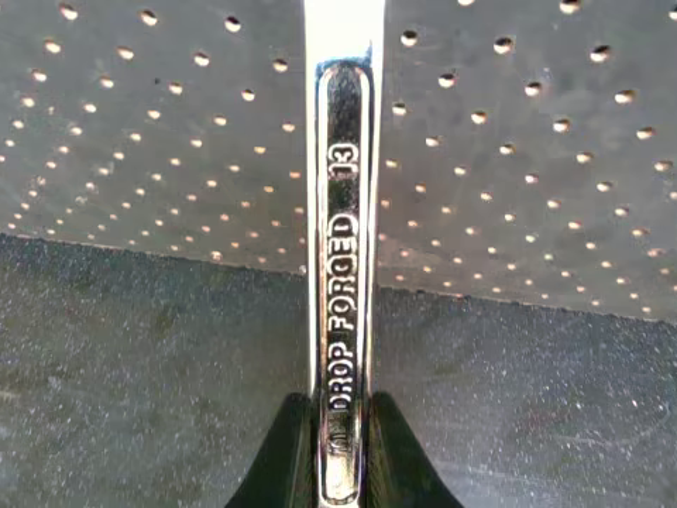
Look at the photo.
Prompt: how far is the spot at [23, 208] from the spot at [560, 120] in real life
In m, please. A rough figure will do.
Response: 0.27 metres.

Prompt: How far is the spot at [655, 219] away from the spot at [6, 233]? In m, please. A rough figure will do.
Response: 0.35 metres.

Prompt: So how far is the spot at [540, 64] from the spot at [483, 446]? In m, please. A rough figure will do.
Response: 0.18 metres.

